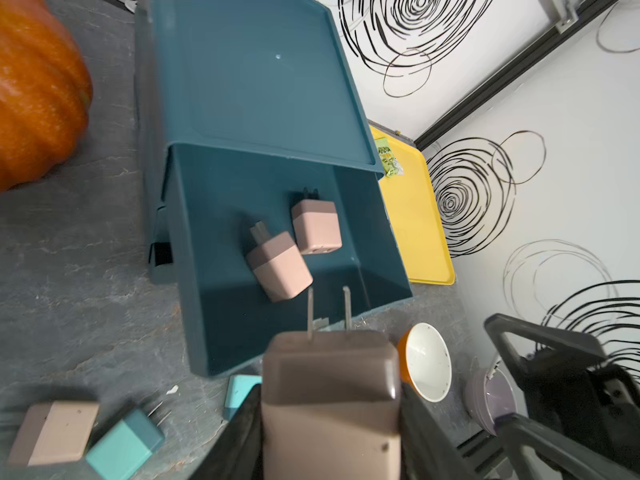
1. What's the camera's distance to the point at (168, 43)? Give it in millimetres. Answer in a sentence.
The z-distance from the camera to the point at (168, 43) is 176 mm.
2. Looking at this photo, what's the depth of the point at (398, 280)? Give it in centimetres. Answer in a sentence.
From where the picture was taken, the point at (398, 280) is about 25.8 cm away.
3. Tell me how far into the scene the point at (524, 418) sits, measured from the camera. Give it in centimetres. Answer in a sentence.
Along the camera's viewing axis, the point at (524, 418) is 14.2 cm out.
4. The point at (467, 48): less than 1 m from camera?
yes
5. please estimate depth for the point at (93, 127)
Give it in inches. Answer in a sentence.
The camera sees the point at (93, 127) at a depth of 13.7 in.
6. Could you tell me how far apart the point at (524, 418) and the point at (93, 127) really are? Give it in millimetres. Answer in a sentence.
The straight-line distance between the point at (524, 418) and the point at (93, 127) is 497 mm.
